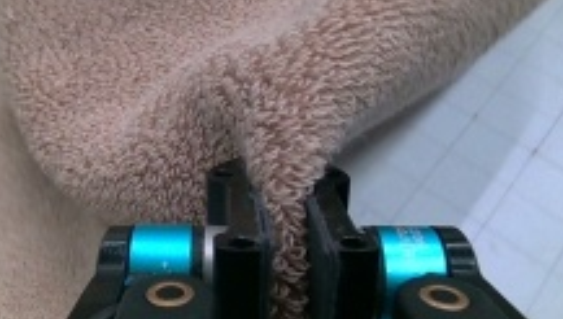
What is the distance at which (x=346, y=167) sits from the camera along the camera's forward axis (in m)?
0.20

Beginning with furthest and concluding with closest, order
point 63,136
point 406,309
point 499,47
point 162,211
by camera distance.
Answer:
1. point 499,47
2. point 63,136
3. point 162,211
4. point 406,309

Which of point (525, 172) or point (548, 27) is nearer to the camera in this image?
point (525, 172)

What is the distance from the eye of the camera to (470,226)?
19.4cm

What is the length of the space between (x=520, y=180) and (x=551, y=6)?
3.94 inches

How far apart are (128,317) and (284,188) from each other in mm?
41

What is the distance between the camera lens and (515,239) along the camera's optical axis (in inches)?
7.59

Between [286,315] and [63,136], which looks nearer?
[286,315]

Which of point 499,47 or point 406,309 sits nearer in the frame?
point 406,309

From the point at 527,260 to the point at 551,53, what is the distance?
0.10m

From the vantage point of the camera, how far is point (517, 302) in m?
0.18

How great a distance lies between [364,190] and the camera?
0.649ft

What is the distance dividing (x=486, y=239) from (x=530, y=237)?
0.01 meters

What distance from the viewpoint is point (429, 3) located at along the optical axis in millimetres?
122

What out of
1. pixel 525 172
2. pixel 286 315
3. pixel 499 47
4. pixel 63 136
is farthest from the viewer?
pixel 499 47

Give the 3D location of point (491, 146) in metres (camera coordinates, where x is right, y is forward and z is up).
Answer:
(0.075, 0.214, 0.004)

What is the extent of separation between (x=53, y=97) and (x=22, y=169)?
38mm

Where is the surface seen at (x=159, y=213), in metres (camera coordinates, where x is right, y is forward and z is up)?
(-0.029, 0.129, -0.013)

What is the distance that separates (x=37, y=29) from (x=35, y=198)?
0.177ft

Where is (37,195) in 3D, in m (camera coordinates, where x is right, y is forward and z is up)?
(-0.080, 0.177, -0.012)

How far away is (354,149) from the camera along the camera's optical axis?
208 mm

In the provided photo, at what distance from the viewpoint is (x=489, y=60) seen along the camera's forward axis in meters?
0.24

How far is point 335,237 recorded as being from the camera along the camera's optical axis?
0.08 metres
